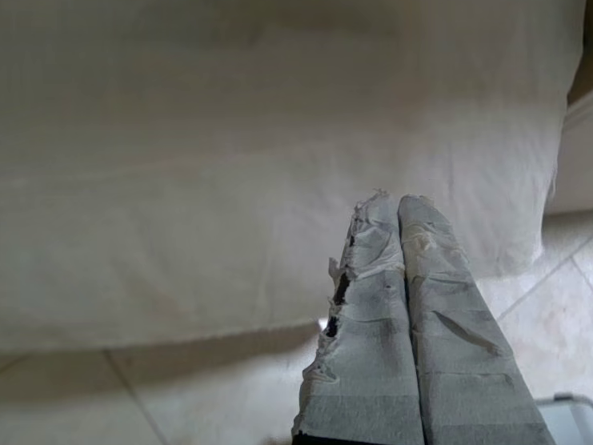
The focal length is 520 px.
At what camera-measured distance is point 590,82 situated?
1.319 ft

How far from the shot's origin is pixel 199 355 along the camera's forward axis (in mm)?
679

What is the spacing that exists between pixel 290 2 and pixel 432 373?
0.28m

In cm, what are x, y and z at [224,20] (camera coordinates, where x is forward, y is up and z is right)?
(30.2, 11.3, -3.9)

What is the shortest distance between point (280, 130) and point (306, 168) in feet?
0.11

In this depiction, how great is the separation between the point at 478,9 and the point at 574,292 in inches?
27.07

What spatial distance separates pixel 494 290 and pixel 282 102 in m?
0.64

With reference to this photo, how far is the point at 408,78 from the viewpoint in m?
0.35

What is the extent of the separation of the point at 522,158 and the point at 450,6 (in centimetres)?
14.8

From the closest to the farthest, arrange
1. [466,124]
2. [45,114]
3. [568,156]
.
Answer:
[45,114] → [466,124] → [568,156]

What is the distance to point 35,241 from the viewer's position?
0.31m

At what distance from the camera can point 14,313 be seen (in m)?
0.34

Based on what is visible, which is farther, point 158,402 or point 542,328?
point 542,328

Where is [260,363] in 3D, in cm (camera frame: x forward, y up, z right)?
(69.4, -18.8, -4.6)

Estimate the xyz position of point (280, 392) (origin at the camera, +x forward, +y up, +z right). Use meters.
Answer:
(0.689, -0.226, -0.020)

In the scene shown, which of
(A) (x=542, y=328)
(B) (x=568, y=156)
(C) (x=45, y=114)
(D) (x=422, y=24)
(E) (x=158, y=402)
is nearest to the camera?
(C) (x=45, y=114)

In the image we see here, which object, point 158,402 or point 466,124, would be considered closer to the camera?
point 466,124

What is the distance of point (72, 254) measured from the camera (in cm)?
32.6

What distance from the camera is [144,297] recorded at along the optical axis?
36.5 centimetres

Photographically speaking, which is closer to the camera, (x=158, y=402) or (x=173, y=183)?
(x=173, y=183)

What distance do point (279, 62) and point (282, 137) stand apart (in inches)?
1.80

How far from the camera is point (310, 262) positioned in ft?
1.34

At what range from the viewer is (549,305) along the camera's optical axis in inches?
32.82
